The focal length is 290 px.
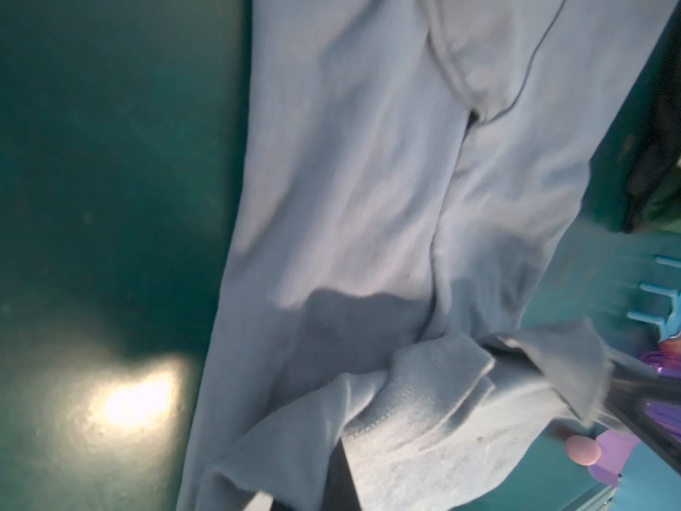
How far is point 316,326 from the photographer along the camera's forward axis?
132 millimetres

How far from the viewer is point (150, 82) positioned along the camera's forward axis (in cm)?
8.3

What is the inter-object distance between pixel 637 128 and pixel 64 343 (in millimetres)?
378

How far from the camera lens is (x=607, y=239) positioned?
0.890ft

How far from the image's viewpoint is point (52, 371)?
0.272 feet

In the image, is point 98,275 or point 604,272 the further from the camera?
point 604,272

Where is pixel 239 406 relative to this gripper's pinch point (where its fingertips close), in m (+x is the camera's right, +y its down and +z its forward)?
(-0.032, 0.006, 0.024)

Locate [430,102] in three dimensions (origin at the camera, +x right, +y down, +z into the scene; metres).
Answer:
(0.037, -0.061, 0.129)

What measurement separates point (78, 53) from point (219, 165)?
0.04 metres

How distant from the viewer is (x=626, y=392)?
154 millimetres

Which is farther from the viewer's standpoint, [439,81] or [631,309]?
[631,309]

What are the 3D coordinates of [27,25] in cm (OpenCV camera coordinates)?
(-8.0, -5.5, 6.7)

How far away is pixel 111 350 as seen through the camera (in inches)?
3.57

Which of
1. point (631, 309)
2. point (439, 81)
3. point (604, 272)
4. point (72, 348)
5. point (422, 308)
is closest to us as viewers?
point (72, 348)

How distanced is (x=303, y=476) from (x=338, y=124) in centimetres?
10.6

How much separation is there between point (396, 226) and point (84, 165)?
0.379 feet

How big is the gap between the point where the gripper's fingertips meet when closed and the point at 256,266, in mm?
57

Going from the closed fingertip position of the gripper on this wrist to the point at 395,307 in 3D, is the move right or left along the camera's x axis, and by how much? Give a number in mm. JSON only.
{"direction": "right", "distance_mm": 38}

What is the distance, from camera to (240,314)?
111 millimetres

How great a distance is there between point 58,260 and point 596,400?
0.733ft

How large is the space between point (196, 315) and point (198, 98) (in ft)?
0.23

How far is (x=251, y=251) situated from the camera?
10.8 centimetres

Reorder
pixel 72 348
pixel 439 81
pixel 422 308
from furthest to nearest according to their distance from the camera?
pixel 422 308 > pixel 439 81 > pixel 72 348

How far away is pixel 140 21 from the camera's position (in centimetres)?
7.9

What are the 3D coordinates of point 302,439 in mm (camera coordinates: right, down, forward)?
(-12, 52, 84)

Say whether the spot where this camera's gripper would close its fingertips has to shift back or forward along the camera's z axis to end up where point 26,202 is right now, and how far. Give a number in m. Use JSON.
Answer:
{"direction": "back", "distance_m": 0.019}

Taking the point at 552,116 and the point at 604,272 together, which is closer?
the point at 552,116
